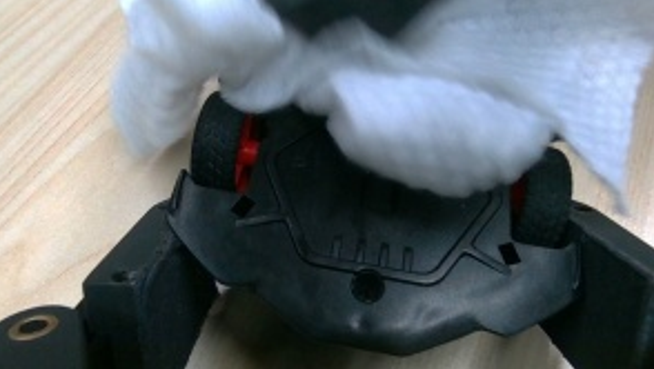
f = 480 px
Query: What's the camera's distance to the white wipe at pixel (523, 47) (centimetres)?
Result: 6.4 centimetres
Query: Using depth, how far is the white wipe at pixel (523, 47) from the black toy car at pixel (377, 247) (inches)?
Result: 1.4 inches
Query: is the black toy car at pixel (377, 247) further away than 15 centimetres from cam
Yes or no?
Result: no
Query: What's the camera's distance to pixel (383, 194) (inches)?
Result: 3.0 inches
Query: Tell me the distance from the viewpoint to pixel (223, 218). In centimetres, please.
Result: 7.7 centimetres
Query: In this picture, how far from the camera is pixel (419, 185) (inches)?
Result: 2.6 inches
